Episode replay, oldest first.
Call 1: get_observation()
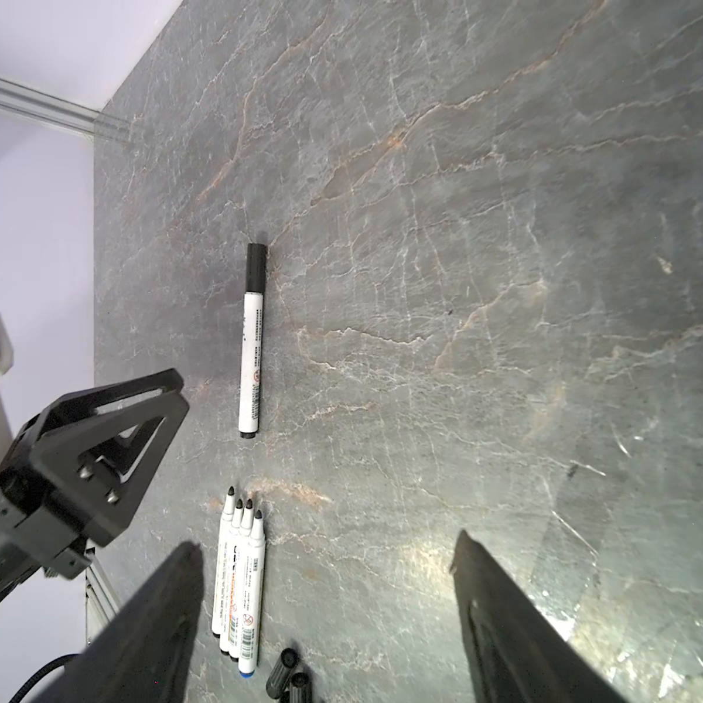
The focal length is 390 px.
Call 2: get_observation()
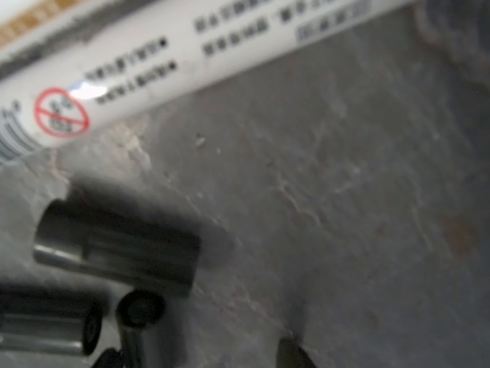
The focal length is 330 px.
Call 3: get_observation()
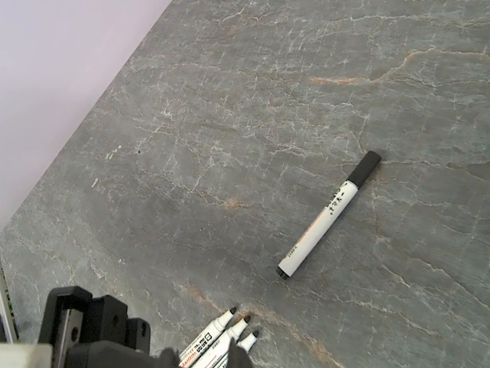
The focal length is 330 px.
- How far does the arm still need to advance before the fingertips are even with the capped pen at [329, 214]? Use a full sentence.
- Counting only the direction the gripper points, the capped pen at [329, 214] is ahead of the jaw tips by 19 cm.
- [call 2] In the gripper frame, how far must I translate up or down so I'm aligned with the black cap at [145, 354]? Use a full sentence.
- The TCP, moving up or down in the tool frame to center on the black cap at [145, 354], needs to go 1 cm up.
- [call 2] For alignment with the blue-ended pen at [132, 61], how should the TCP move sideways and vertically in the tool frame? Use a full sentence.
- The planar move that aligns the end effector with the blue-ended pen at [132, 61] is 1 cm left and 8 cm up.
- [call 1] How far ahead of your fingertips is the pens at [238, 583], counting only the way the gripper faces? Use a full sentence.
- The remaining forward travel before the fingers are even with the pens at [238, 583] is 13 cm.
